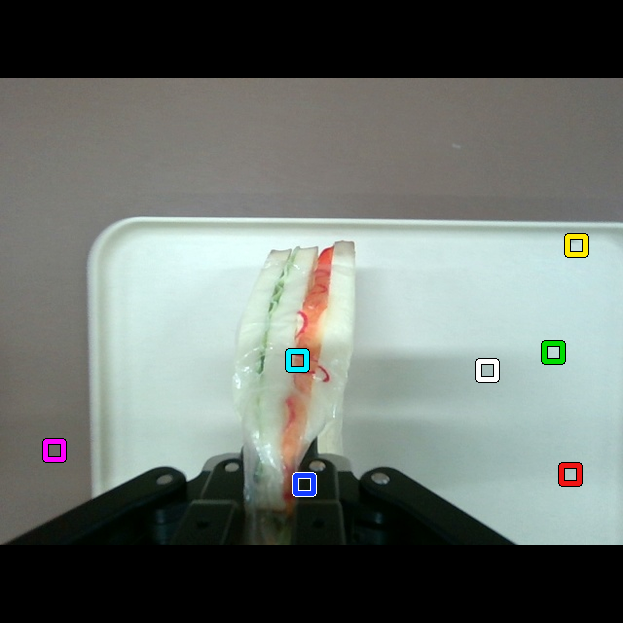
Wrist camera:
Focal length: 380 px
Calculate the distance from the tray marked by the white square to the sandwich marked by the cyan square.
My estimate is 17.7 cm.
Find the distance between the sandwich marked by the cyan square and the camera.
Its depth is about 13.6 cm.
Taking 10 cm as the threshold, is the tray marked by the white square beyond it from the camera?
yes
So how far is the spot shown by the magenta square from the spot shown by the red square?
It's about 36.4 cm.
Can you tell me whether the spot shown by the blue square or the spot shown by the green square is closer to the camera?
Going with the spot shown by the blue square.
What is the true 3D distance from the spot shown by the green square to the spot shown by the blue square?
About 22.6 cm, straight-line.
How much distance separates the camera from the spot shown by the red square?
Maybe 26.4 cm.
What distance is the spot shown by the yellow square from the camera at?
25.5 cm or so.
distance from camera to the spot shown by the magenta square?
Somewhere near 26.4 cm.
